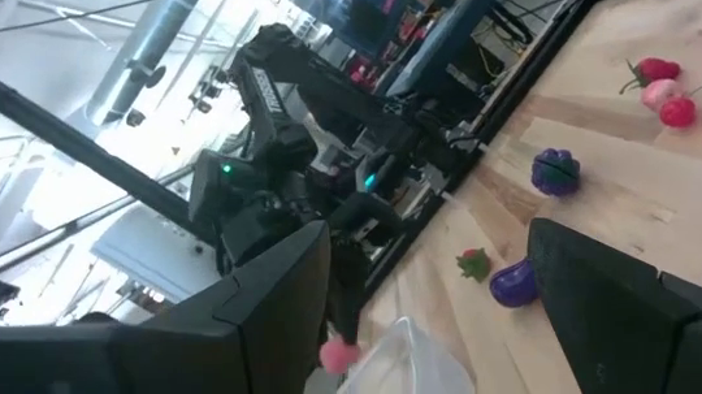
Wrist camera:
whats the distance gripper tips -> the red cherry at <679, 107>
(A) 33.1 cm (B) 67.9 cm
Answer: (A) 33.1 cm
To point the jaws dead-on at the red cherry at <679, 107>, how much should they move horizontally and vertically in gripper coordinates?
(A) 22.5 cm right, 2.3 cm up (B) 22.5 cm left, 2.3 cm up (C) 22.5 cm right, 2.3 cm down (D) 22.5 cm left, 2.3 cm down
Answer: (C) 22.5 cm right, 2.3 cm down
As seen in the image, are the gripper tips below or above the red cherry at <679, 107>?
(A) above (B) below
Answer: (B) below
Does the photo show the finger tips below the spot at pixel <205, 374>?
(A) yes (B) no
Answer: (B) no
